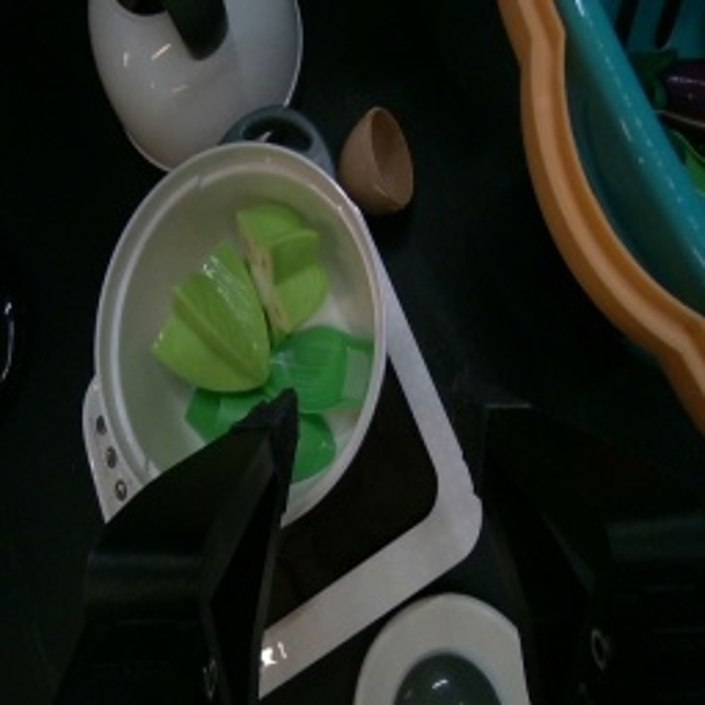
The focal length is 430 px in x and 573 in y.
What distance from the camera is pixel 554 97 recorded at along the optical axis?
0.15 metres

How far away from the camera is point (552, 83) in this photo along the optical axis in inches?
5.96

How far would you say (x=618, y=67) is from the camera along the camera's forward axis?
0.15 metres

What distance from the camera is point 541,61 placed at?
152 millimetres
